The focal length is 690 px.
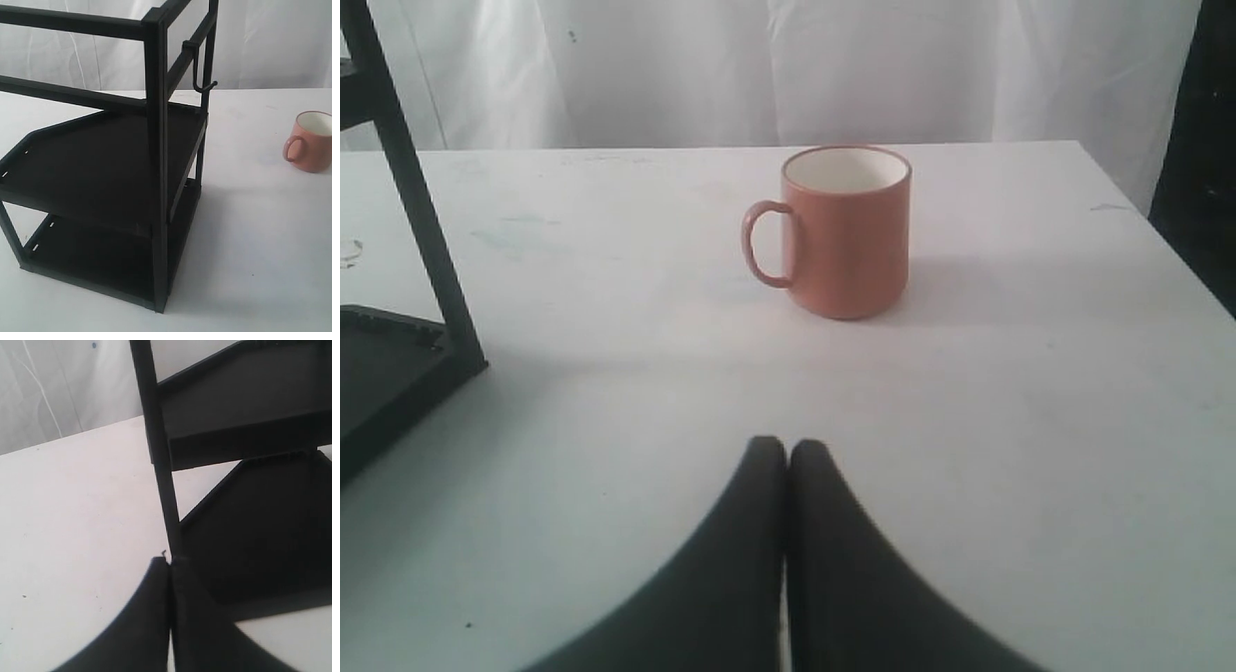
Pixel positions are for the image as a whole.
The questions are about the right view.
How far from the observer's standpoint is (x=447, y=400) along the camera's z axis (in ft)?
1.317

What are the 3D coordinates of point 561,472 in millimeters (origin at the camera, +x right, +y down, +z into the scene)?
(-113, 84, 350)

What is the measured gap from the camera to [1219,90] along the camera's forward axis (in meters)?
1.771

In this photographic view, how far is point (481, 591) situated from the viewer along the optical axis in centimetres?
29.5

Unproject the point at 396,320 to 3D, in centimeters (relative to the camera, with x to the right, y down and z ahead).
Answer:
(-24.3, 0.9, 43.5)

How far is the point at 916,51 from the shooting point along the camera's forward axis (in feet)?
2.477

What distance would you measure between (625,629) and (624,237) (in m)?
0.523

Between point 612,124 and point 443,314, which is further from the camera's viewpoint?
point 612,124

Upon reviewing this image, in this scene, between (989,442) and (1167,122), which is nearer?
(989,442)

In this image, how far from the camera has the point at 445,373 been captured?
397 millimetres

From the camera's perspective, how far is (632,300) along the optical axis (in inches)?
19.09

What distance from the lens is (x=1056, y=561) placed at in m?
0.295

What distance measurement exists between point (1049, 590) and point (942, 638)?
0.830 feet

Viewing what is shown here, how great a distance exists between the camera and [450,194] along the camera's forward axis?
2.155 ft

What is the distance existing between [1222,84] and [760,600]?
2.109m

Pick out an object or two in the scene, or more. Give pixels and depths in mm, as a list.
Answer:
- pink mug [841, 229]: 414 mm

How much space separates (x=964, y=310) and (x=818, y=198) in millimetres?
129

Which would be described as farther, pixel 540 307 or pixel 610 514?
pixel 540 307
